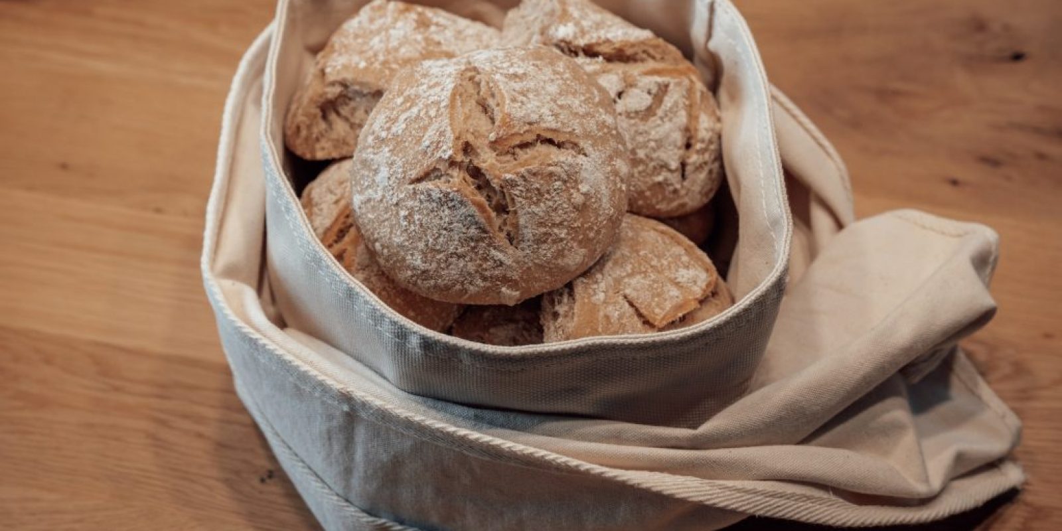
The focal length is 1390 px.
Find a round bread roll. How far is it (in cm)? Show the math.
Pixel: (491, 176)
Opposite edges: (359, 226), (616, 130)
Size in pixels = sqrt((616 - 359)**2 + (226 - 130)**2) = 274 px
Actual size ~ 9.7 cm
Depth = focal length * actual size / size in pixels = 1390 * 9.7 / 274 = 49.2 cm
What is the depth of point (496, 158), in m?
0.487
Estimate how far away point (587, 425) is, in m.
0.495
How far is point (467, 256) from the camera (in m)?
0.484
